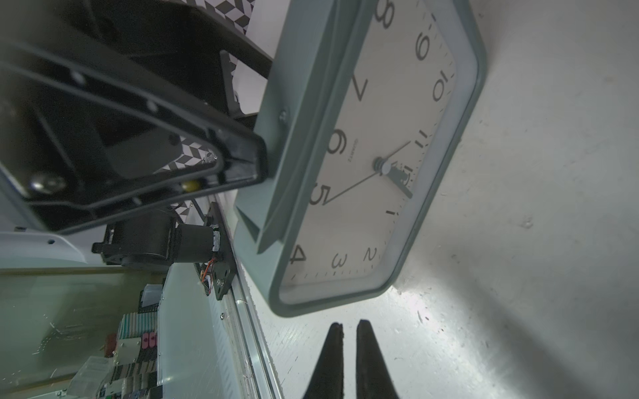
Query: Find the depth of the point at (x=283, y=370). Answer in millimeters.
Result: 219 millimeters
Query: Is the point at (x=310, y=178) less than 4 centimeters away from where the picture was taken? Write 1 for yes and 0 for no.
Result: 0
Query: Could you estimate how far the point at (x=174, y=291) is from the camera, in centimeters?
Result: 54.4 centimeters
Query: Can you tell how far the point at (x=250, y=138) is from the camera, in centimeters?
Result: 7.5 centimeters
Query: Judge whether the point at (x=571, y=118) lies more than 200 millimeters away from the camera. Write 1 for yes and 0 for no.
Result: 0
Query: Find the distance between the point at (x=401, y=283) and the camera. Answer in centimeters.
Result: 14.8 centimeters
